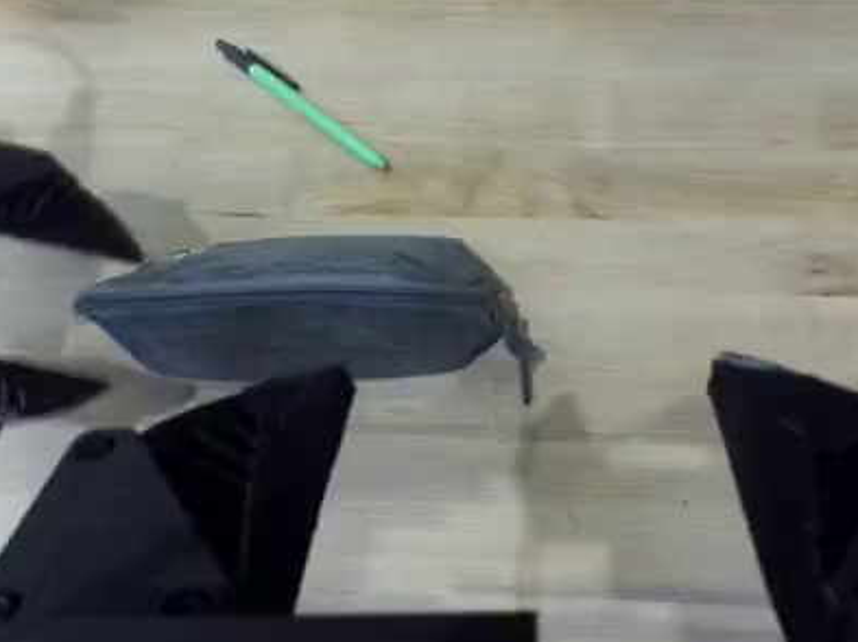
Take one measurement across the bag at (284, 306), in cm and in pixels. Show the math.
Physical span ≈ 23.7 cm
Edges: (86, 292), (524, 323)
Apparent span = sqrt((524 - 86)^2 + (323 - 292)^2) = 439 px
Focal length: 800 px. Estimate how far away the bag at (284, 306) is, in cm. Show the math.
Distance = focal length * physical span / apparent span = 800 * 23.7 / 439 = 43.2 cm
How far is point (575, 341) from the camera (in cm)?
48.3
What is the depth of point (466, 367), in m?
0.486
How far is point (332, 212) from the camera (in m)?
0.510
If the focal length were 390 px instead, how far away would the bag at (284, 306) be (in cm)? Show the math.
Distance = focal length * physical span / apparent span = 390 * 23.7 / 439 = 21.1 cm
